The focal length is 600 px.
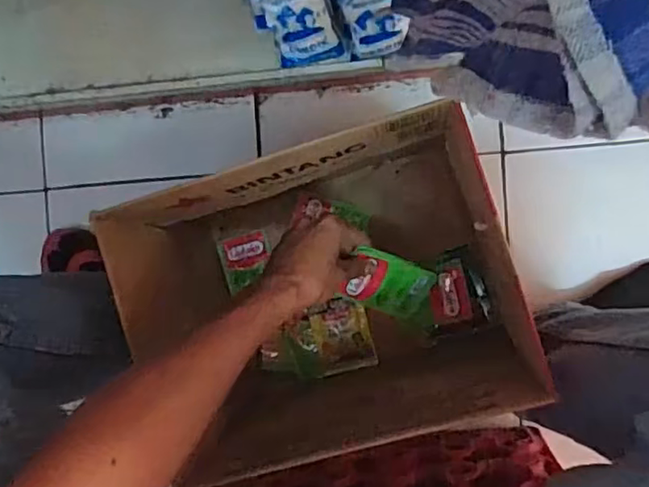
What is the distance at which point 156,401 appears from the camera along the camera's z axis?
1.146 ft

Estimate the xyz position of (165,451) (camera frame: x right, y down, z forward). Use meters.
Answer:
(-0.093, 0.121, 0.353)

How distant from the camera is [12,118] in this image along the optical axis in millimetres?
800

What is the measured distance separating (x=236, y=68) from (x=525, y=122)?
552 mm

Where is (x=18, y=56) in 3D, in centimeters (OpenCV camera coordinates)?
(-38.1, -23.3, 74.1)

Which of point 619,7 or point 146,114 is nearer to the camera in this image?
point 619,7

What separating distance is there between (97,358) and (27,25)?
478mm

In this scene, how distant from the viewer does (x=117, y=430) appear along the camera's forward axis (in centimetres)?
32.5

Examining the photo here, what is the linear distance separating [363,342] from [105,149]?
433 mm

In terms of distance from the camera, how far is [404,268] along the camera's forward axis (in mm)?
610

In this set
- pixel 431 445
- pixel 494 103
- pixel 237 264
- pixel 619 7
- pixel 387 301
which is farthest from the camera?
pixel 237 264

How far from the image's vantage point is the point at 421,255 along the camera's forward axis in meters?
0.742

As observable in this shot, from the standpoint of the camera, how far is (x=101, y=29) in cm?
73.4

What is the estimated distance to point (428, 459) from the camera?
663 millimetres

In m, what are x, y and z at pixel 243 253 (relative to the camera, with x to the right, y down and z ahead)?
(-0.106, 0.013, 0.785)

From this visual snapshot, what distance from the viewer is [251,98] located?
0.759 meters

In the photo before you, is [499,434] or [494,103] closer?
[494,103]

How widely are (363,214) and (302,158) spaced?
24.4cm

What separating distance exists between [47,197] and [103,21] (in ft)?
0.825

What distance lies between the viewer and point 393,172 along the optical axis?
29.08 inches

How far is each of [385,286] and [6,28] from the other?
568 millimetres

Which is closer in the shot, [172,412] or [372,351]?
[172,412]

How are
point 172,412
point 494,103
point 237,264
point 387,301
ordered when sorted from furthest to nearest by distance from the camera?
point 237,264 > point 387,301 > point 172,412 > point 494,103
